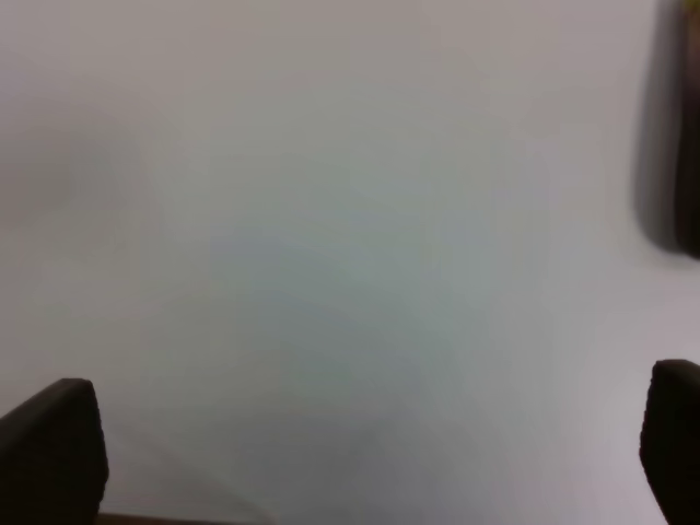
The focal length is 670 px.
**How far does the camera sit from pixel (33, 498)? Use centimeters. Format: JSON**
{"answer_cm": 9.7}

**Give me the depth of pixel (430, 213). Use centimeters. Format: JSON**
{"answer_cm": 36.4}

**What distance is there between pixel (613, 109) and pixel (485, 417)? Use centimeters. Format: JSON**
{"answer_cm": 18.3}

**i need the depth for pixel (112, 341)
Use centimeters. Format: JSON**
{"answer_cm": 35.3}

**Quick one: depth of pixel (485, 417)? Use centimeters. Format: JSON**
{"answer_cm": 36.2}

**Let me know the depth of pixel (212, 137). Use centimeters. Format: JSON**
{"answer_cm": 36.0}

